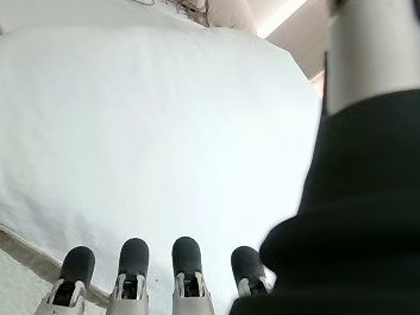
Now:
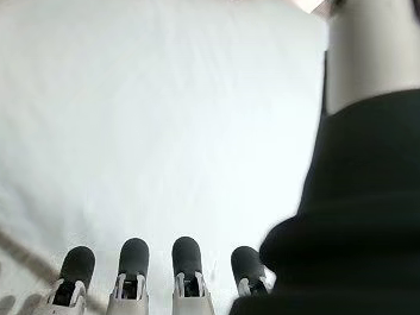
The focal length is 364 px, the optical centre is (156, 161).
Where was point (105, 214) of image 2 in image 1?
[100, 218]
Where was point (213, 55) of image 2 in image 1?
[186, 81]
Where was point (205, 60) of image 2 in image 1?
[179, 85]
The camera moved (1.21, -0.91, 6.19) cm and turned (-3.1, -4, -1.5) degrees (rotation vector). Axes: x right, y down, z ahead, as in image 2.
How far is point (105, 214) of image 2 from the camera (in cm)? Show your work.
In image 1: (100, 218)
Lens distortion: small
Corrected for the turn = (100, 218) rotated by (3.1, 4, 1.5) degrees = (125, 196)
Parallax in x = 125 - 105 = 20 px
Pixels from centre = 125 - 156 = -31 px
Depth = (focal length · move right - pixels from centre · move ahead) / parallax = (364 · 1.21 - (-31) · 6.19) / 20 = (440.44 - (-191.89)) / 20 = 632.33 / 20 = 31.6 cm
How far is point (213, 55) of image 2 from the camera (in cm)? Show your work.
In image 1: (186, 81)
Lens distortion: small
Corrected for the turn = (186, 81) rotated by (3.1, 4, 1.5) degrees = (215, 60)
Parallax in y = 60 - 55 = 5 px, too small to triangulate
Depth ≈ 53.0 cm
